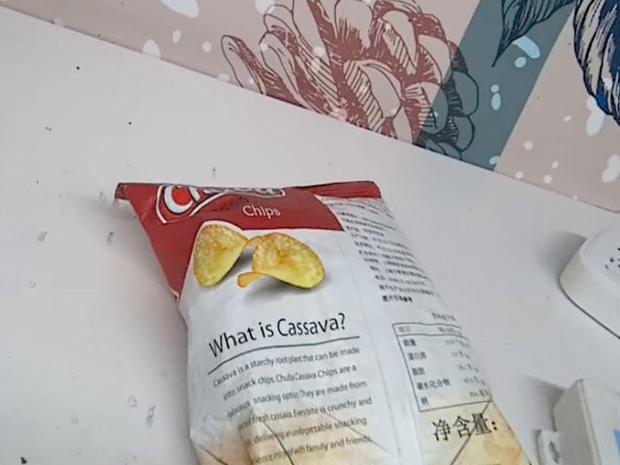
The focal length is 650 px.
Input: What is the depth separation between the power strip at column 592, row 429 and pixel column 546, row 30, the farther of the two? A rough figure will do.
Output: 26 cm
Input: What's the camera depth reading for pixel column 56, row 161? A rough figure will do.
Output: 42 cm
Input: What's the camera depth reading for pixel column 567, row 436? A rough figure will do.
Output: 40 cm
